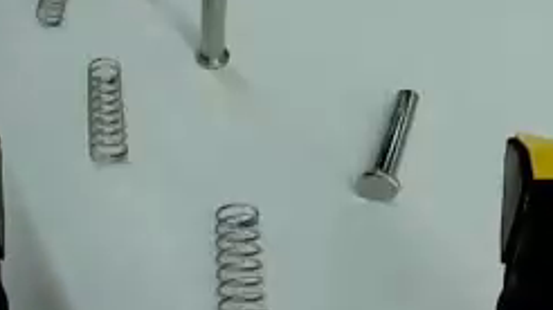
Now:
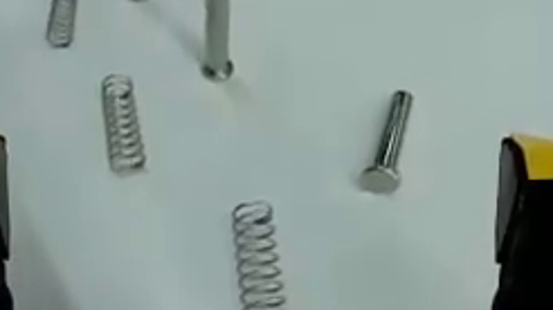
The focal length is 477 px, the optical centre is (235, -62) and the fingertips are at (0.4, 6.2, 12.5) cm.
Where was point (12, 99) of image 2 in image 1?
out of view
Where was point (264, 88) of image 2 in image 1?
[261, 79]
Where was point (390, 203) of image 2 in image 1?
[388, 209]
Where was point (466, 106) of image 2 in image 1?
[471, 105]
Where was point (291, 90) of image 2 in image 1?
[287, 82]
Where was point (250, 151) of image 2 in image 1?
[240, 145]
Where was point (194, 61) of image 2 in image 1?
[189, 47]
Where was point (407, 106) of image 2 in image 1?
[412, 106]
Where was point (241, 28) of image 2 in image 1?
[239, 17]
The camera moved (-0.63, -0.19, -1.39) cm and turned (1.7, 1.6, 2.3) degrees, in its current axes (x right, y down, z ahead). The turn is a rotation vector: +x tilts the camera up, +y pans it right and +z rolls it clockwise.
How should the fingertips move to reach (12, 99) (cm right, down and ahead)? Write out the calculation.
In image 1: out of view, so can't triangulate
Depth ≈ 22.1 cm
Right of the camera ≈ -11.7 cm
Down from the camera ≈ 8.5 cm
From the fingertips = (right, down, depth) − fingertips = (-11.7, 8.5, 22.1) − (0.4, 6.2, 12.5) = (-12.1, 2.3, 9.6) cm
If I closed now, would that point be between the fingertips? no
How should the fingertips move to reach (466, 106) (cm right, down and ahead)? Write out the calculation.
In image 1: (471, 105)
Lens distortion: too large to triangulate
Depth ≈ 22.1 cm
Right of the camera ≈ 12.3 cm
Down from the camera ≈ 9.0 cm
From the fingertips = (right, down, depth) − fingertips = (12.3, 9.0, 22.1) − (0.4, 6.2, 12.5) = (11.9, 2.8, 9.6) cm
If I closed now, would that point be between the fingertips? no
